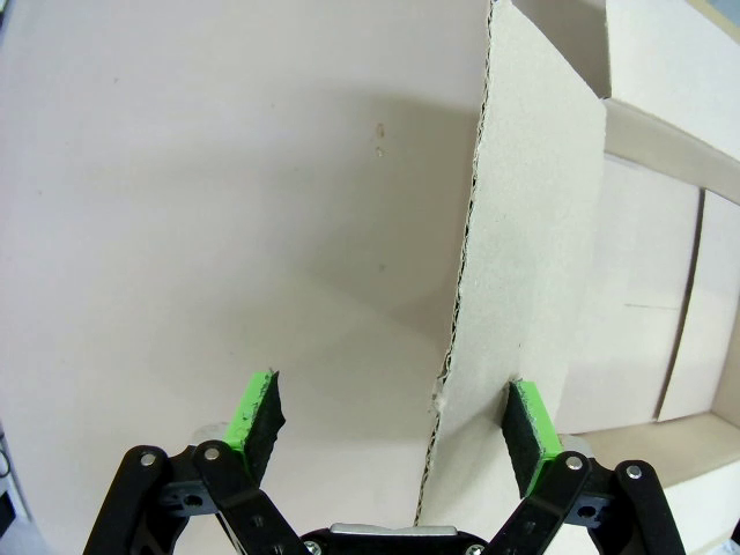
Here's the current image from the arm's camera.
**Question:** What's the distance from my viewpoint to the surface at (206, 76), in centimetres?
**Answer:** Roughly 24.3cm

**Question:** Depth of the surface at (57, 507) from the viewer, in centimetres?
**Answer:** Roughly 27.8cm

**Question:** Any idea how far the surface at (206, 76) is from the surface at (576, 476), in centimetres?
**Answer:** Roughly 29.2cm

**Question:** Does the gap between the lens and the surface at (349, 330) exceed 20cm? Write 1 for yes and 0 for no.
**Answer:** 1

